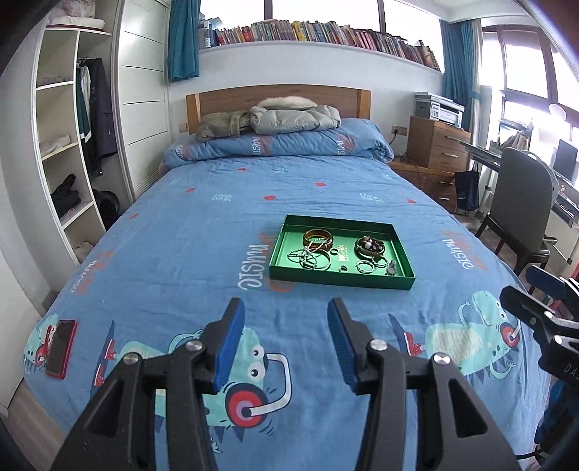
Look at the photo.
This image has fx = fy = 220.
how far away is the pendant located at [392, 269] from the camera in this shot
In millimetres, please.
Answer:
about 446 mm
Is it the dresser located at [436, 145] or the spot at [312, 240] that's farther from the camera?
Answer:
the dresser located at [436, 145]
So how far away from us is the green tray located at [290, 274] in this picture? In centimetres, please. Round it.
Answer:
about 43 cm
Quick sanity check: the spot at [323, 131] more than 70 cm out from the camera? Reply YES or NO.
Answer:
YES
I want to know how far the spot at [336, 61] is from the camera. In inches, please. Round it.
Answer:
about 54 in
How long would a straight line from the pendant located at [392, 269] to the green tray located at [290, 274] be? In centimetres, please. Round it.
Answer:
about 22 cm
